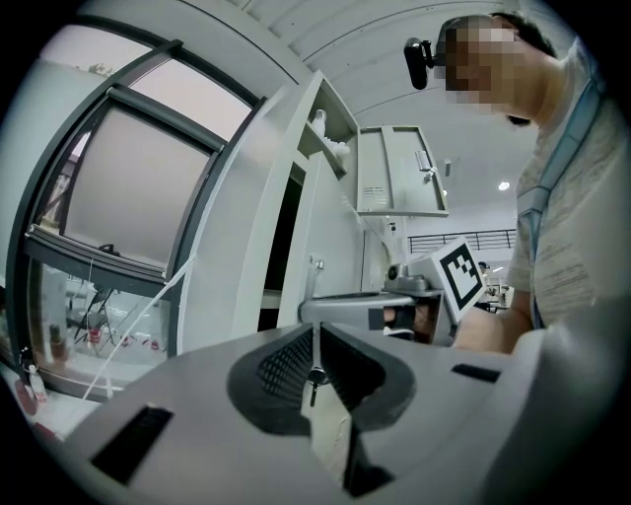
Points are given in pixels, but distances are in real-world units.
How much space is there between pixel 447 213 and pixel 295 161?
1.293 ft

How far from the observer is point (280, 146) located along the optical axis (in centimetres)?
19.0

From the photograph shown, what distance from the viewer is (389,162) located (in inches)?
16.10

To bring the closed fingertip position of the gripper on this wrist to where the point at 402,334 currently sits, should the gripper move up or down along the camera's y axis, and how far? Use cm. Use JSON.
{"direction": "down", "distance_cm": 2.2}

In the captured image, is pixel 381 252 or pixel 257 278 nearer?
pixel 257 278

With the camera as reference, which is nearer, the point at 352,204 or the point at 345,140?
the point at 352,204

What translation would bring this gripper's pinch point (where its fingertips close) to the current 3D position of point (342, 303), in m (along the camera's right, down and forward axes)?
(0.014, -0.011, 0.013)

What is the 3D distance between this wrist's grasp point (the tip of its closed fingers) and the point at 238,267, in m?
0.111

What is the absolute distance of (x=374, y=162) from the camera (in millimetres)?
435

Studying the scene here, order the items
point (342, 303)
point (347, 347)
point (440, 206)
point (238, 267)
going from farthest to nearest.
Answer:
point (440, 206)
point (238, 267)
point (342, 303)
point (347, 347)

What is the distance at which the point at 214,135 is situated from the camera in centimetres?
62.9

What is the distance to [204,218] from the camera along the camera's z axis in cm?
61.1

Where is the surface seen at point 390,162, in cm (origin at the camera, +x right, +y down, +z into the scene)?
(23.9, -29.5, 40.8)

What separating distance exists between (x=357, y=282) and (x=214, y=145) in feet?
3.331

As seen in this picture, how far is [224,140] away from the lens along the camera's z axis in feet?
2.237

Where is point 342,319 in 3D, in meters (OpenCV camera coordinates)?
(0.022, 0.056, 0.120)

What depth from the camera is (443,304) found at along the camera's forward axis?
102 mm

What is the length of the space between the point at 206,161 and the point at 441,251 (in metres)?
1.072

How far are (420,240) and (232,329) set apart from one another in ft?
24.601

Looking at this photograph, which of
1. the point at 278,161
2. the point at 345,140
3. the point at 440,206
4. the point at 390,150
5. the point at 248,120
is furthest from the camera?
the point at 248,120

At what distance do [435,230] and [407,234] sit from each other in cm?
125.6

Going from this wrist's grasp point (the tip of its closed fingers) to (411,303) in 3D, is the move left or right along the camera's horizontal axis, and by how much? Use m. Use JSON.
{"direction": "right", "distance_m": 0.076}

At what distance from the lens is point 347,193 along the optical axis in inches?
17.59

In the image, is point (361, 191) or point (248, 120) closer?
point (361, 191)

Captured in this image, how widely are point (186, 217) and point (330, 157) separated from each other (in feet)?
2.301

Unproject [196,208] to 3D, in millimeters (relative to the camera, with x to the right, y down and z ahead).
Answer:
(-583, -218, 593)

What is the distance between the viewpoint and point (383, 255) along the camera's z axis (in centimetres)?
56.9
